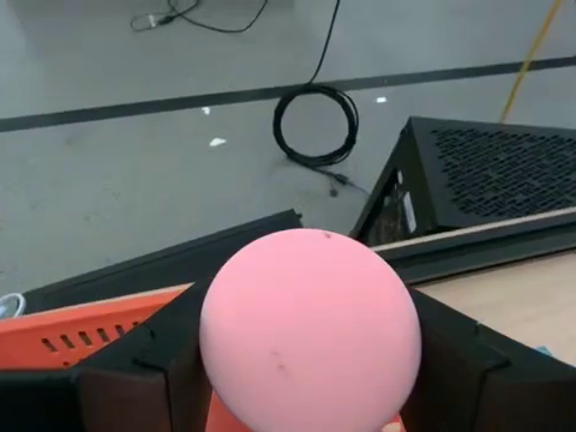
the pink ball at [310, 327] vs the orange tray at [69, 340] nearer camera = pink ball
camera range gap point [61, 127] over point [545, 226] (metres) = 1.11
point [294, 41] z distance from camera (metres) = 1.78
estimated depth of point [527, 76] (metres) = 1.85
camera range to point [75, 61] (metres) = 1.55
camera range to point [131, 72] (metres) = 1.55
